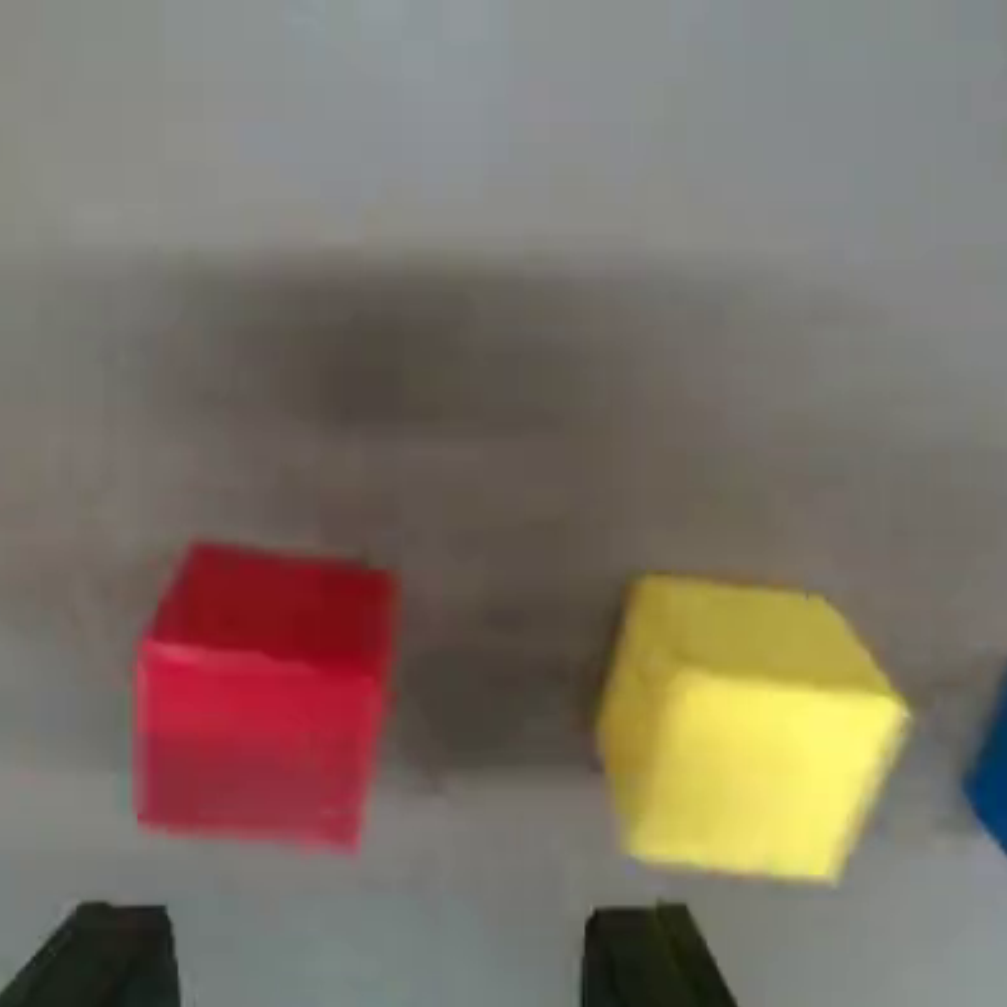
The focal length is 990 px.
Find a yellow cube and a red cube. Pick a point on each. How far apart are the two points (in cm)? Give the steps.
Yellow cube: at (751, 731), depth ~ 20.5 cm
Red cube: at (265, 654), depth ~ 18.9 cm
Offset in the image plane ~ 10.0 cm
Depth offset = 20.5 - 18.9 = 1.6 cm
Straight-line distance = sqrt(offset in the image plane**2 + depth offset**2) = sqrt(10.0**2 + 1.6**2) = 10.1 cm
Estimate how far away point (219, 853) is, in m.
0.280
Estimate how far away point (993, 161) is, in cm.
19.8
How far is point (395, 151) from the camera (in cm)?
19.5
